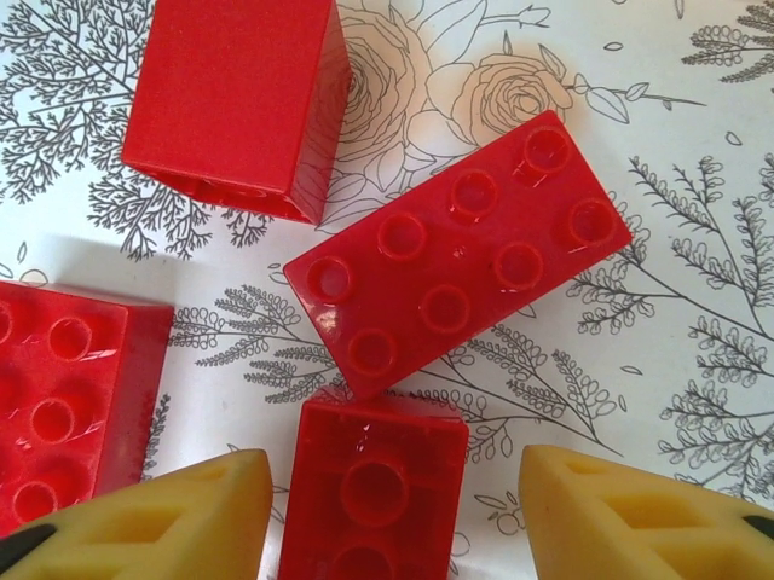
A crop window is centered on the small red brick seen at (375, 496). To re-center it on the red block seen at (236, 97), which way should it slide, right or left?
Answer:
left
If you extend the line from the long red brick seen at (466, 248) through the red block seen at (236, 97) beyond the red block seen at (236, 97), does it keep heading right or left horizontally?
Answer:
left
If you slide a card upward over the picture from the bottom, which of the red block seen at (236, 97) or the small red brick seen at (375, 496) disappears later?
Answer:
the red block
